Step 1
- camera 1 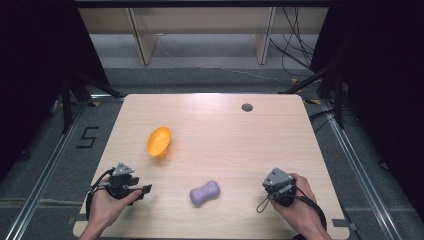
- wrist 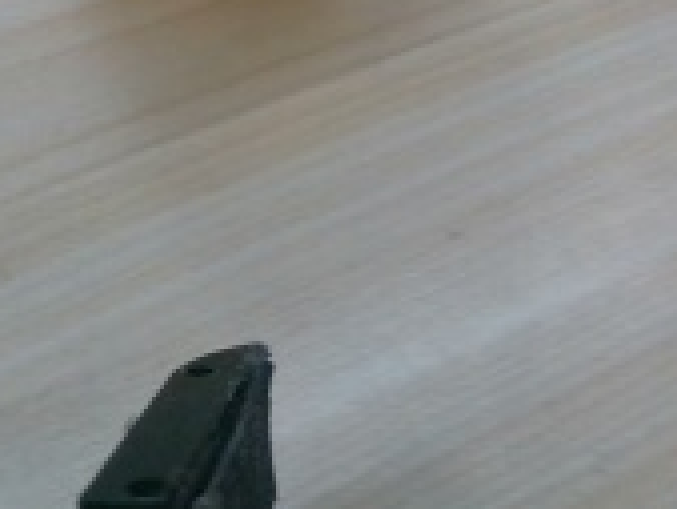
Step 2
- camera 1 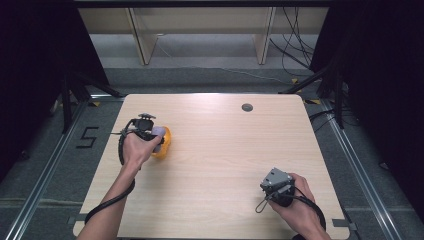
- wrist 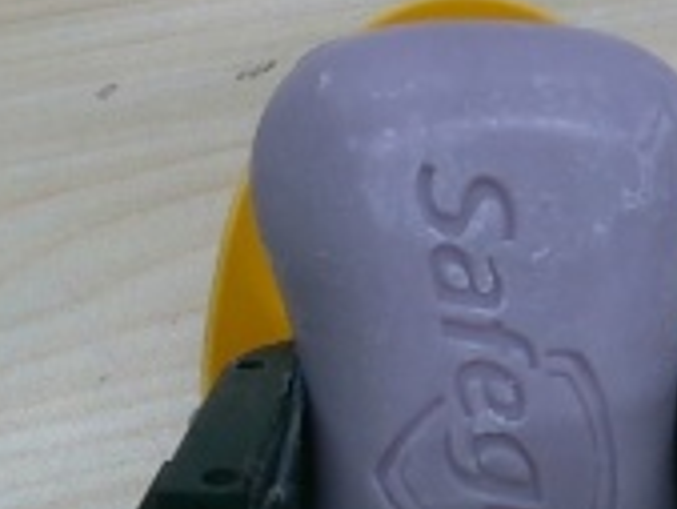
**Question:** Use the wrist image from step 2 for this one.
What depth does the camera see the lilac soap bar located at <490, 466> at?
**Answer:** 7.9 cm

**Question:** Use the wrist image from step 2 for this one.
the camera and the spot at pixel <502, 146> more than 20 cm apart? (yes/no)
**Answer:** no

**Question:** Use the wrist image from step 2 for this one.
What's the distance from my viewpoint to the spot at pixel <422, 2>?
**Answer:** 19.6 cm

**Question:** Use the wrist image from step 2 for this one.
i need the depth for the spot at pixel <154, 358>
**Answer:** 17.4 cm

